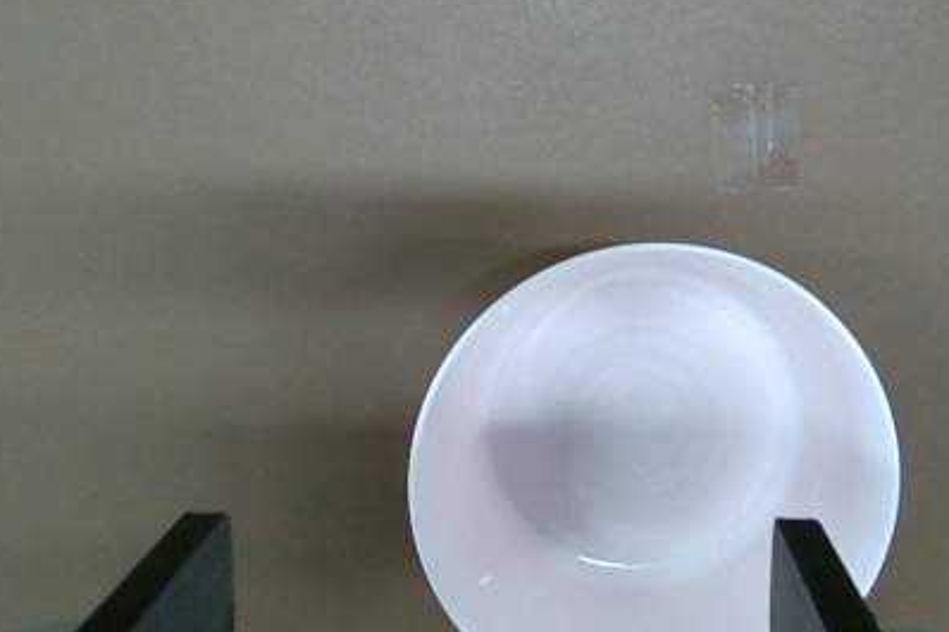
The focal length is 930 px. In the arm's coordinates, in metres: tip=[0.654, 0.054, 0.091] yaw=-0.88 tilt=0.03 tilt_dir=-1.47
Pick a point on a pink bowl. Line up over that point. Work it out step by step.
Pink bowl: pixel (630, 442)
Where the gripper would land: (517, 368)
Offset right in the image ≈ 0.033 m
Offset up in the image ≈ -0.023 m
Image right, in the arm's axes = (cos(yaw), sin(yaw)) = (cos(-0.88), sin(-0.88)) = (0.637, -0.771)
Image up, in the arm's axes = (-sin(yaw), cos(yaw)) = (0.771, 0.637)
Move = offset right × image right + offset up × image up = 0.033 × (0.637, -0.771) + (-0.023) × (0.771, 0.637) = (0.003, -0.040) m
Goal = tip + move = (0.654, 0.054) + (0.003, -0.040) = (0.657, 0.014) m
Distance to move = √(0.003² + (-0.040)²) = 0.040 m
Lined up before moving (within 0.02 m)? 0.040 ≥ 0.02, so no
